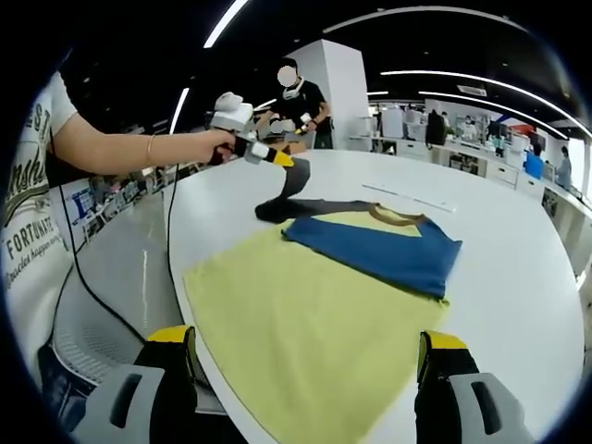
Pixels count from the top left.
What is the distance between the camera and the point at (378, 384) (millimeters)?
136 millimeters

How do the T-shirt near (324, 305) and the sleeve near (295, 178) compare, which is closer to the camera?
the T-shirt

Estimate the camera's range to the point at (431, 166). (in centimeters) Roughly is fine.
74 centimeters

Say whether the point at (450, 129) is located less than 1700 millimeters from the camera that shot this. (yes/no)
no

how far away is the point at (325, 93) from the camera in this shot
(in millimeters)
2445 millimeters

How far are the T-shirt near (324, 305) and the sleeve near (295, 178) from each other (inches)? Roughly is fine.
11 inches

